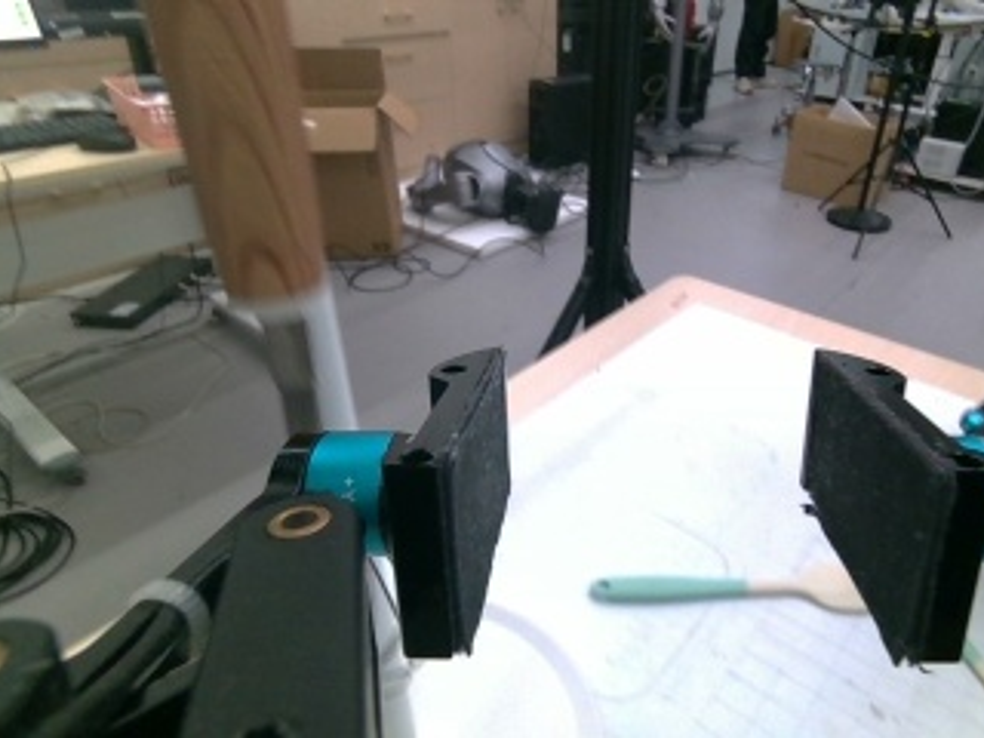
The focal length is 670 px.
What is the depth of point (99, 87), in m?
1.617
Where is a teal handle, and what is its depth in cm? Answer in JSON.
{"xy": [631, 591], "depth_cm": 43.4}
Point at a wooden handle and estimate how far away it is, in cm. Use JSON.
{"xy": [226, 47], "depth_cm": 15.5}
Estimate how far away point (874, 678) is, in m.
0.395
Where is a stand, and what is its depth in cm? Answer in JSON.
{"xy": [610, 284], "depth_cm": 164.7}
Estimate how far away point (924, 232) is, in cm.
281.0
